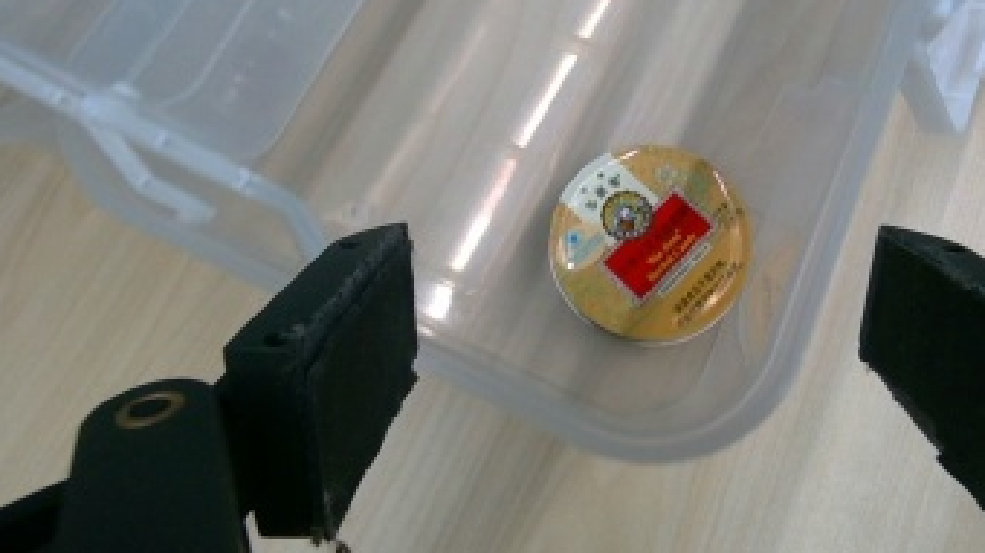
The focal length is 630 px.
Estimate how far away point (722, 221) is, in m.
0.218
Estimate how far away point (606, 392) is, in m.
0.229
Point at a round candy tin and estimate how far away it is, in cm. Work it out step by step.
Position in the image: (650, 230)
Edge pixels: (551, 243), (748, 243)
Size in the image = 748 − 551 = 197 px
Physical size ≈ 6.8 cm
Depth = focal length × physical size / size in the image = 630 × 6.8 / 197 = 21.7 cm
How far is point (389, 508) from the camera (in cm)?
22.1
